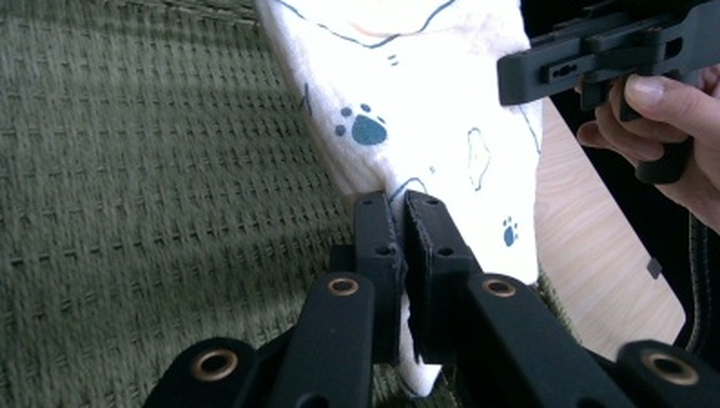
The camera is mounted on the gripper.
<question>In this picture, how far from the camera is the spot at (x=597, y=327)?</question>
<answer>Approximately 45.1 centimetres.</answer>
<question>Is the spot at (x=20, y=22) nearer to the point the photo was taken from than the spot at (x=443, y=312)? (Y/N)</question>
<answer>N</answer>
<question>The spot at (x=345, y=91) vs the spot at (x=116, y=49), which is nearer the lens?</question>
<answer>Looks like the spot at (x=345, y=91).</answer>
